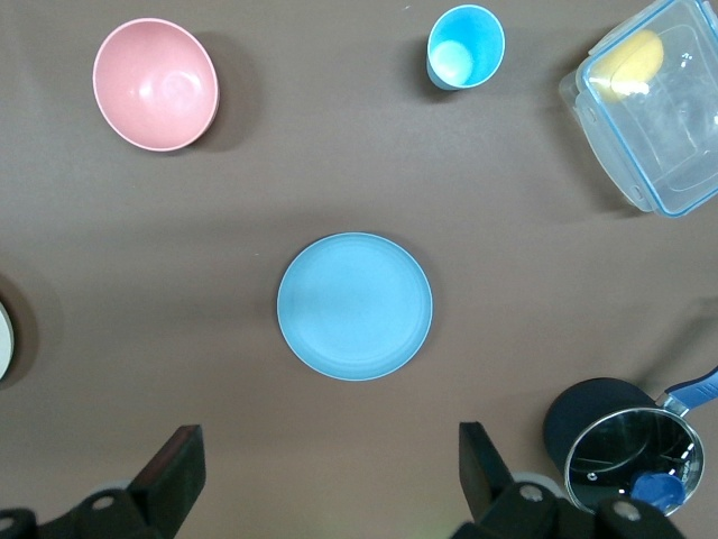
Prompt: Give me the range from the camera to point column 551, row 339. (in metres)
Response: 0.590 m

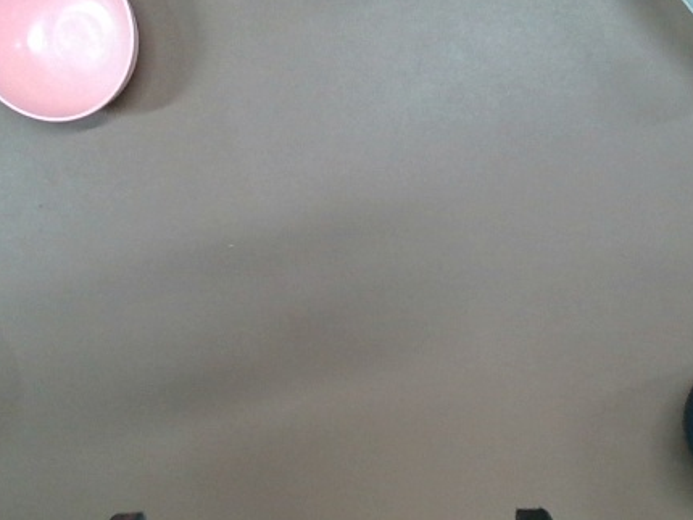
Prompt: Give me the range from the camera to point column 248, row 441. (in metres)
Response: 0.624 m

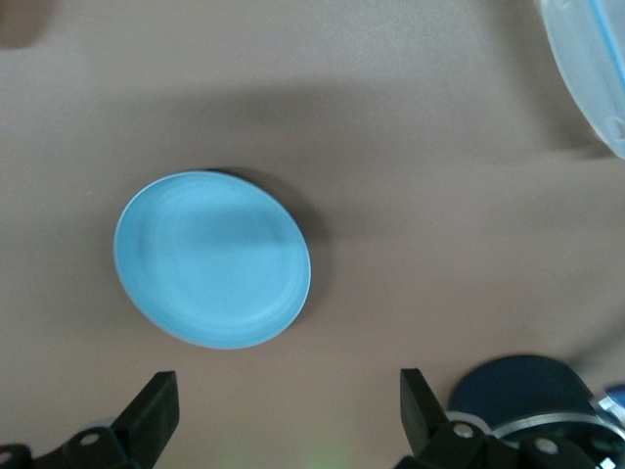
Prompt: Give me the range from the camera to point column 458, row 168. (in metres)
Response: 0.348 m

